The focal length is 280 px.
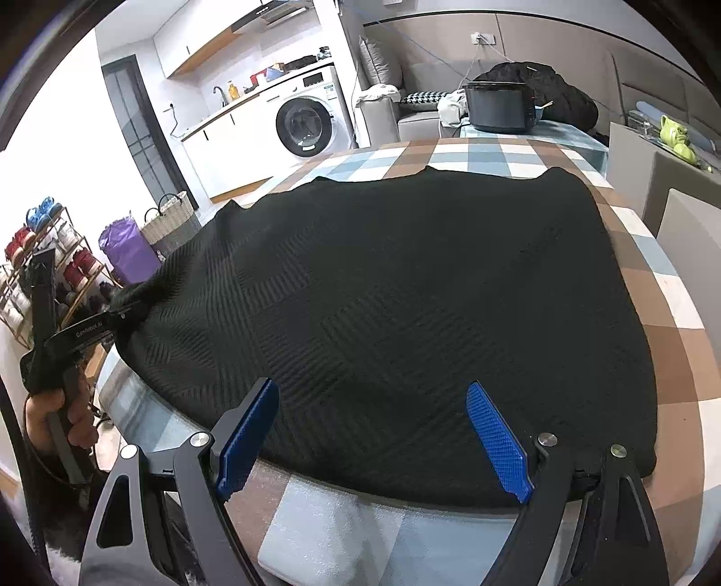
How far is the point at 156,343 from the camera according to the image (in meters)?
0.219

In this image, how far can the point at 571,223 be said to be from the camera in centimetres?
19.1

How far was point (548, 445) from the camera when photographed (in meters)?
0.063

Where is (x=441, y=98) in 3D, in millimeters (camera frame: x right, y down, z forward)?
(438, -1329, 1302)

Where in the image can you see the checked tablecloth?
(666, 325)

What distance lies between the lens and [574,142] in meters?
0.686

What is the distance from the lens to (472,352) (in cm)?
15.0

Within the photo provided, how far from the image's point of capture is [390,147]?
0.538 metres

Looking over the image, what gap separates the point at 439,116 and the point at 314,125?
0.967 m

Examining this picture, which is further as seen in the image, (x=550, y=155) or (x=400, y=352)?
(x=550, y=155)

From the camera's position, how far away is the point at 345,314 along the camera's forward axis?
0.637 feet

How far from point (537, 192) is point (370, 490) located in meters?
0.311

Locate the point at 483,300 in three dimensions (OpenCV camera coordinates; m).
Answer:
(0.074, -0.007, 0.173)

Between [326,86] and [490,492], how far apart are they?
6.969 ft

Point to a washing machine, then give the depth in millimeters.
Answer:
(306, 123), 1713 millimeters

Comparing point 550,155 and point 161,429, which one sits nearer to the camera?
point 161,429

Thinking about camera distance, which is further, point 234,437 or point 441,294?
point 441,294

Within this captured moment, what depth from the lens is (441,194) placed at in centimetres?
28.3

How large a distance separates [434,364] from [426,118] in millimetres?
1654
